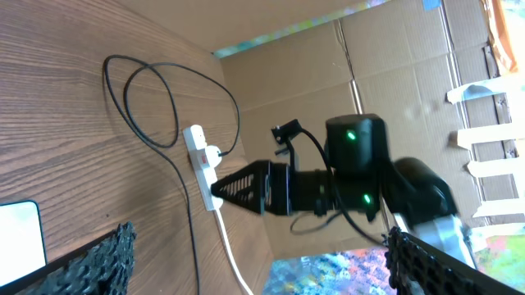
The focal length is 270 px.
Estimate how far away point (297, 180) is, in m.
0.36
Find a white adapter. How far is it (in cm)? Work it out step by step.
Location: (205, 158)
Edge pixels: (196, 124), (220, 207)
Size in pixels = √((220 − 196)² + (207 − 124)²) = 86 px
Physical size ≈ 20.7 cm
Distance = focal length × physical size ÷ size in pixels = 270 × 20.7 ÷ 86 = 65.0 cm
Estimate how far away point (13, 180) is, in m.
0.27
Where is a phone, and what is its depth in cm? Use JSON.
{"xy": [22, 248], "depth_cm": 26.0}
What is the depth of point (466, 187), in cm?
90.2
